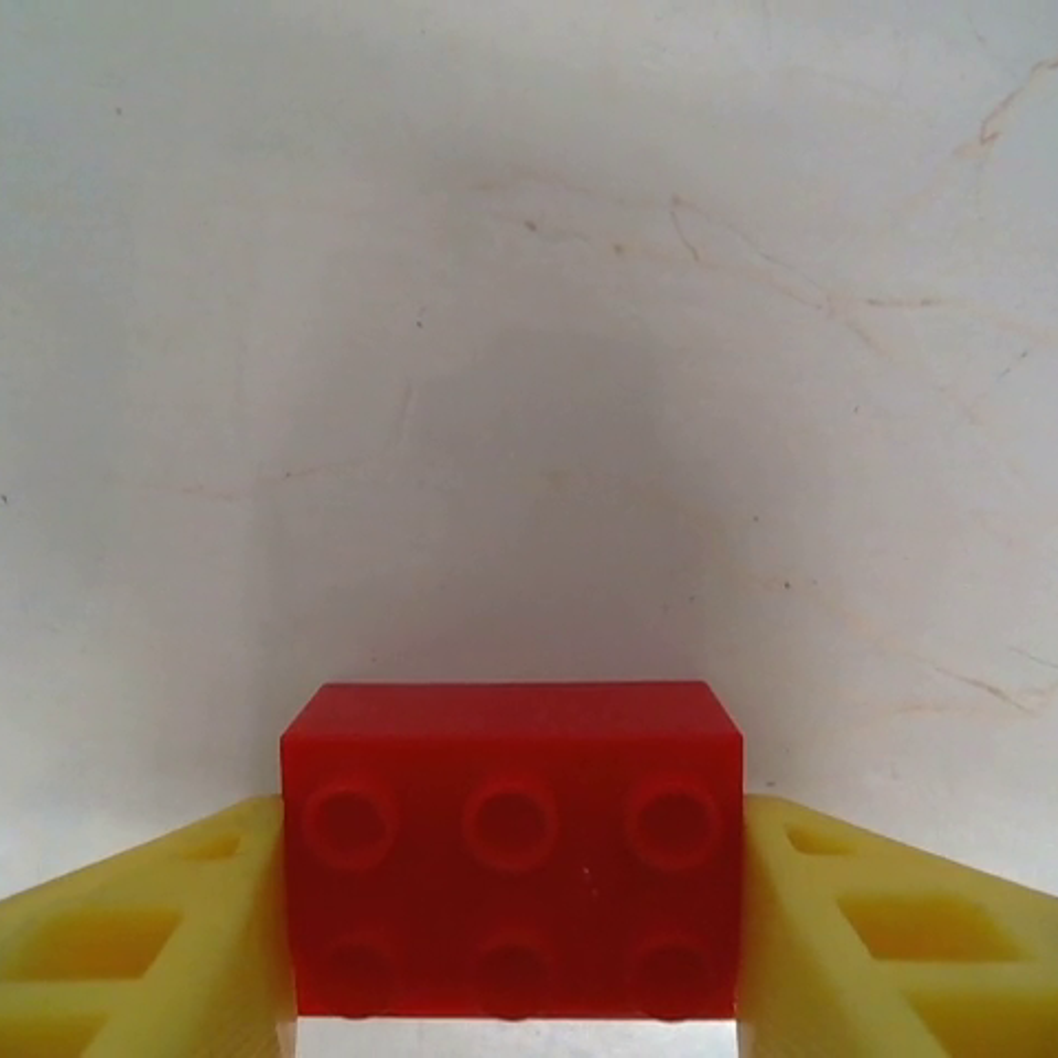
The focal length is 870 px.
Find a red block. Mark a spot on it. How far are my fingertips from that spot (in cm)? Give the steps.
Where the fingertips would meet: pixel (516, 850), depth ≈ 9.4 cm
Red block: pixel (516, 849), depth ≈ 8.3 cm
Forward = object depth − fingertip depth = 8.3 − 9.4 = -1.1 cm
Right of the fingertips ≈ 0.0 cm
Down from the fingertips ≈ -0.4 cm
Distance = √(forward² + right² + down²) = √((-1.1)² + 0.0² + (-0.4)²) = 1.2 cm
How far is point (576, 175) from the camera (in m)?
0.10
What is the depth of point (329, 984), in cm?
8.6
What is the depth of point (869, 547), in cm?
10.3
